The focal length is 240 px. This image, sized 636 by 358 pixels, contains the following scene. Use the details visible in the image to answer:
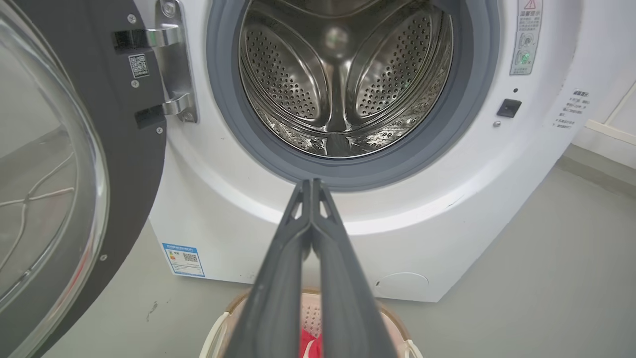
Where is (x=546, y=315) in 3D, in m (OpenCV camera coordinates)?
(0.576, 0.359, 0.583)

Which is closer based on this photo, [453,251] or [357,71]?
[453,251]

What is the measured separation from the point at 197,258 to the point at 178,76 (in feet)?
1.187

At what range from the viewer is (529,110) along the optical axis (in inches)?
11.88

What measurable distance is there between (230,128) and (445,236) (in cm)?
39.4

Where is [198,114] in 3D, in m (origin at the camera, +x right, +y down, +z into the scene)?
(-0.159, -0.078, 0.329)

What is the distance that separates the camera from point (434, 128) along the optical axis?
35.1 centimetres

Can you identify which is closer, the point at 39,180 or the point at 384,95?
the point at 39,180

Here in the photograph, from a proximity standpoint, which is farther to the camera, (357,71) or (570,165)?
(570,165)

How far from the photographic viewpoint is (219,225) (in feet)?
1.418

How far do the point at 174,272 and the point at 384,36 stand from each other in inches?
29.10

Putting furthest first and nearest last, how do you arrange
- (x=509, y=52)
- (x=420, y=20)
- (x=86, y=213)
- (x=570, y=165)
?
(x=570, y=165) → (x=420, y=20) → (x=509, y=52) → (x=86, y=213)

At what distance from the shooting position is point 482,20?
251 millimetres

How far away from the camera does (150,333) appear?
1.553 ft

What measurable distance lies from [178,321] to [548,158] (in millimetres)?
704

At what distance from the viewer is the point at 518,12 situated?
0.246 metres

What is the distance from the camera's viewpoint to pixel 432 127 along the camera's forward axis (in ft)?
1.172

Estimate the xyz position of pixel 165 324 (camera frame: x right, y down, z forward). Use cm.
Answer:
(-30.6, 31.0, 48.8)

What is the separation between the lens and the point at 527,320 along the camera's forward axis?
1.873 ft

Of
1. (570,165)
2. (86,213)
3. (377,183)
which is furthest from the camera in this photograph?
(570,165)

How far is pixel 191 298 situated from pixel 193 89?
0.459 metres

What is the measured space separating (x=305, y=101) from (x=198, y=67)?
1.417ft

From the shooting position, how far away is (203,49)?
286 mm
